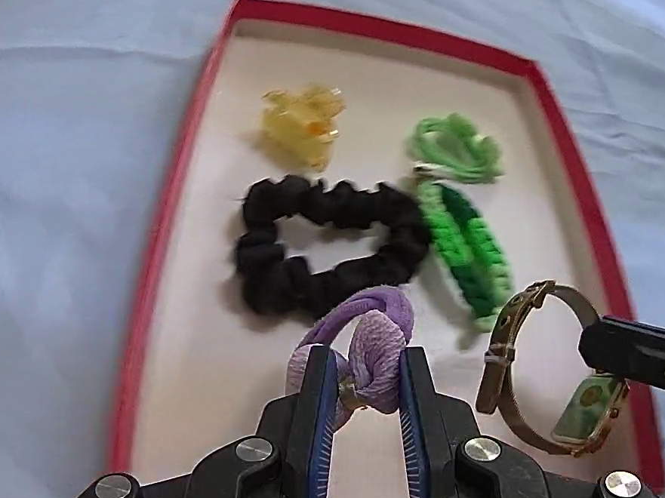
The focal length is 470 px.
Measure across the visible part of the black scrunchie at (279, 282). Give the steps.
Physical size ≈ 7.8 cm
Opposite edges: (237, 241), (424, 257)
Size in pixels = √((424 − 237)² + (257 − 241)²) = 188 px
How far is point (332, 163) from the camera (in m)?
0.234
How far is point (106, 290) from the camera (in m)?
0.167
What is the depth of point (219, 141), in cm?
22.2
